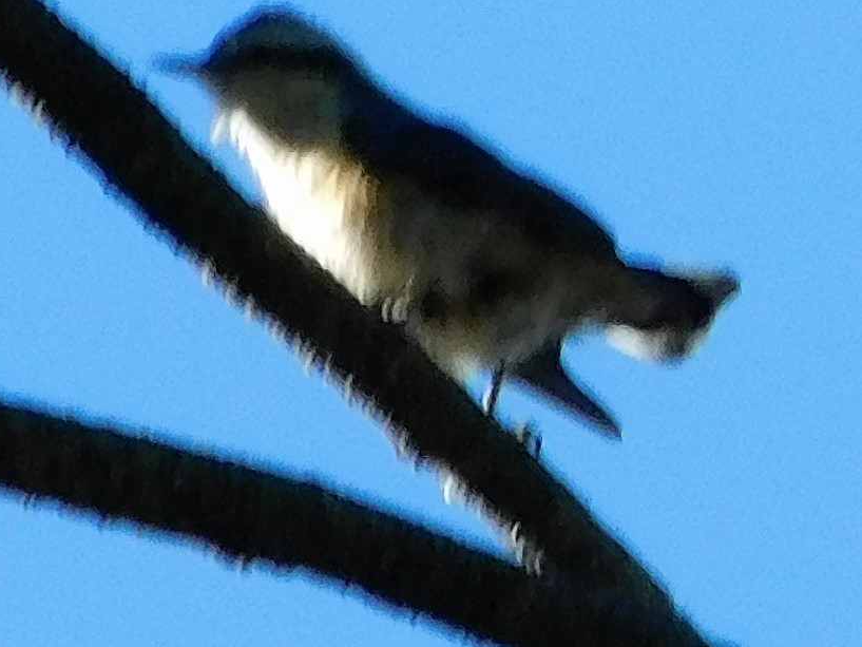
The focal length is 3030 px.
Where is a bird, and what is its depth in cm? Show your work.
Location: (438, 219)
Edge pixels: (165, 59), (682, 358)
Size in the image = √((682 − 165)² + (358 − 59)²) = 597 px
True size ≈ 10.7 cm
Distance from the camera = focal length × true size / size in the image = 3030 × 10.7 / 597 = 54.3 cm
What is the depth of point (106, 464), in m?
0.327
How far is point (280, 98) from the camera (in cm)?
55.1
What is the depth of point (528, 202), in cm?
54.0
